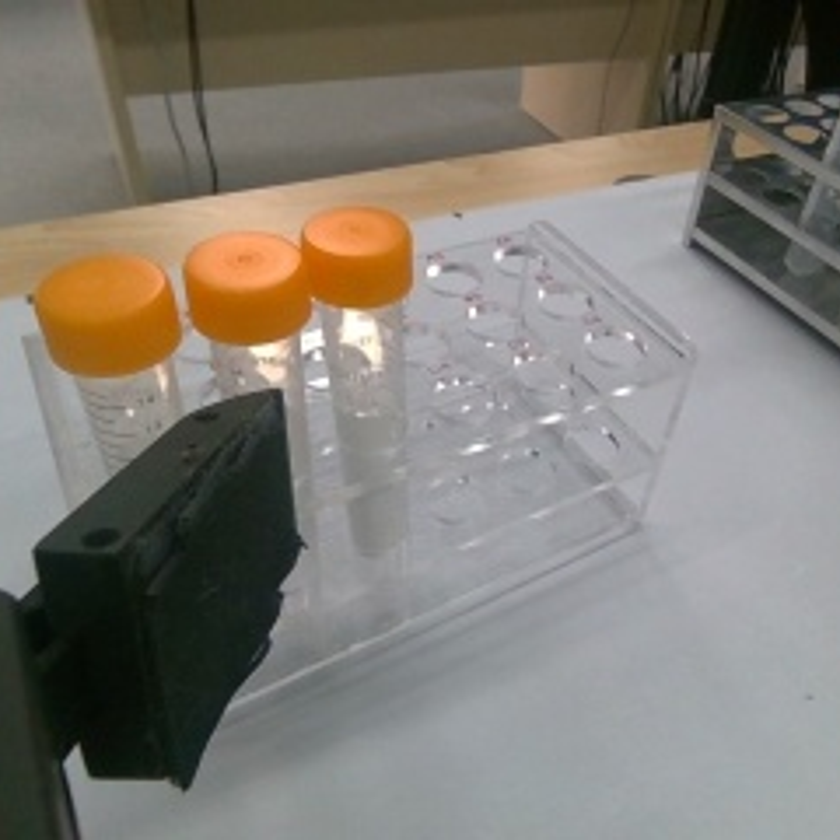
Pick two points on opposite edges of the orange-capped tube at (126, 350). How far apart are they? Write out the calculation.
Real span ≈ 1.8 cm
Edges: (76, 375), (179, 325)
Span in the image = sqrt((179 - 76)^2 + (375 - 325)^2) = 114 px
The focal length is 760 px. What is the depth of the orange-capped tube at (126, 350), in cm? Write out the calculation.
Depth = focal length * real span / span in the image = 760 * 1.8 / 114 = 12.0 cm
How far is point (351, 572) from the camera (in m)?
0.192
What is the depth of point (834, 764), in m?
0.200
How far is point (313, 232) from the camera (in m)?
0.140
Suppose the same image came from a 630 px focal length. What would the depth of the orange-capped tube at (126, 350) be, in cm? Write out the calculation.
Depth = focal length * real span / span in the image = 630 * 1.8 / 114 = 9.9 cm
